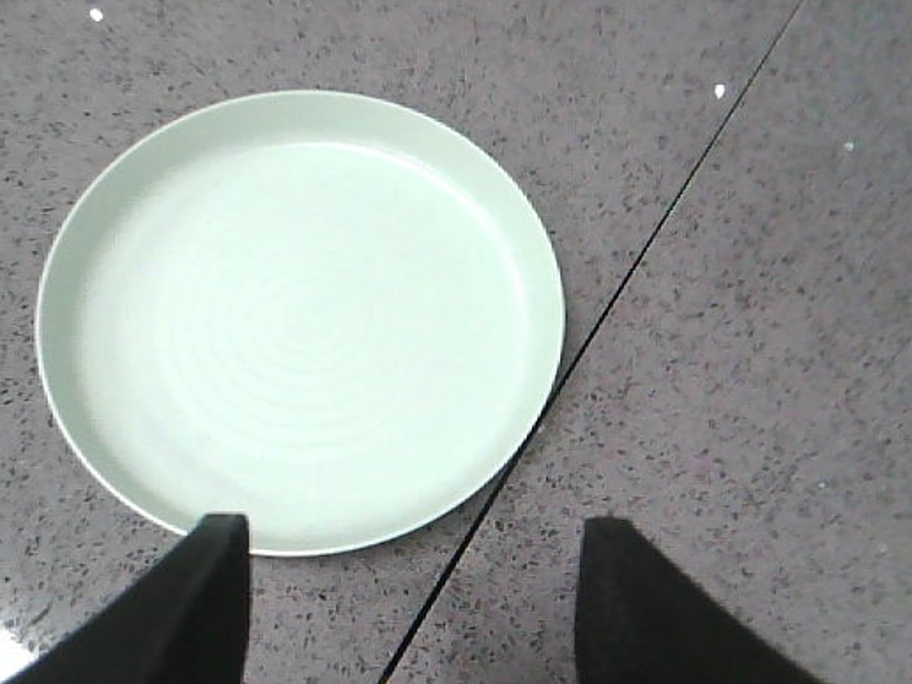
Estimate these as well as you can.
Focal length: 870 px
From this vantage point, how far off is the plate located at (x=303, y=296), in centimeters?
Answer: Roughly 33.8 centimeters from the viewpoint.
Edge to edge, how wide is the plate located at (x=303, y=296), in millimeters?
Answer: 184 millimeters or so.
